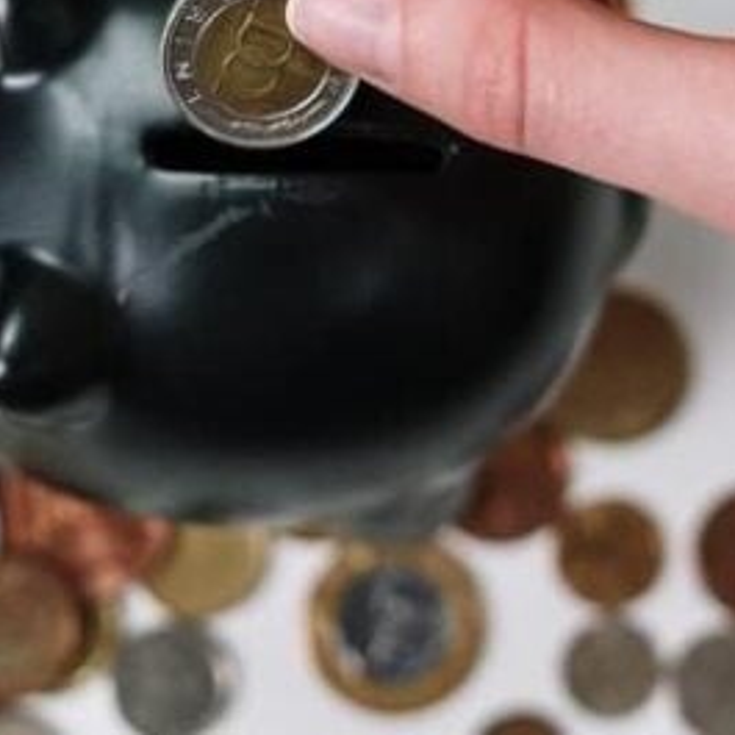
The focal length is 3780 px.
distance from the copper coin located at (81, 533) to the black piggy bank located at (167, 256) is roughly 4.1 inches
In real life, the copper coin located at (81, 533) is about 0.9 inches long.
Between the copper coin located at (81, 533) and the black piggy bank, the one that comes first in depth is the black piggy bank.
